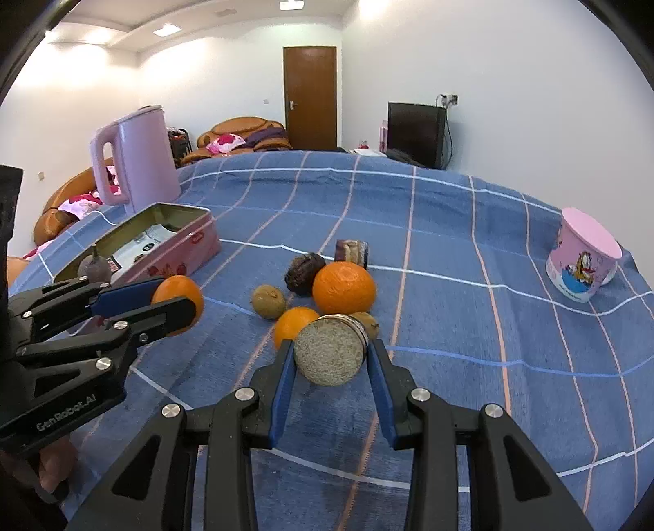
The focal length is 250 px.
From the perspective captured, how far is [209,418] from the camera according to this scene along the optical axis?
0.068 meters

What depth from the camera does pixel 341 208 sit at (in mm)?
339

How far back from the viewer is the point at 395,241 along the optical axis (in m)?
0.279

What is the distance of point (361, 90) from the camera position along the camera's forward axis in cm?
255.2

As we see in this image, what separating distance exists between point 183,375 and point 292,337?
86 millimetres

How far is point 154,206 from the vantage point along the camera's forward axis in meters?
0.290

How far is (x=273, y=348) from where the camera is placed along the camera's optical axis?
0.171 m

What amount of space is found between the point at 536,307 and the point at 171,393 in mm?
324

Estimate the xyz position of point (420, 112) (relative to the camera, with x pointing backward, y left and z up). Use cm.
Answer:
(-130.5, -59.6, 111.2)

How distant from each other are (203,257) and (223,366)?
0.459 ft

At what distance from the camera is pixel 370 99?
2.387m

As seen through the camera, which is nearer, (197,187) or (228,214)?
(228,214)

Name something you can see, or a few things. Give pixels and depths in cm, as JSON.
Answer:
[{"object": "cut fruit chunk", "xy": [329, 352], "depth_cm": 10.8}]

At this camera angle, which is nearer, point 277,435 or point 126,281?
point 277,435

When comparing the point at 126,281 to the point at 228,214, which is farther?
the point at 228,214

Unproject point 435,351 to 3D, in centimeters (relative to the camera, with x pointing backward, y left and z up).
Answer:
(-16.2, -7.4, -5.0)

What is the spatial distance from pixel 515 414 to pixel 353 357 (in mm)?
124

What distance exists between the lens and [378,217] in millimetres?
322
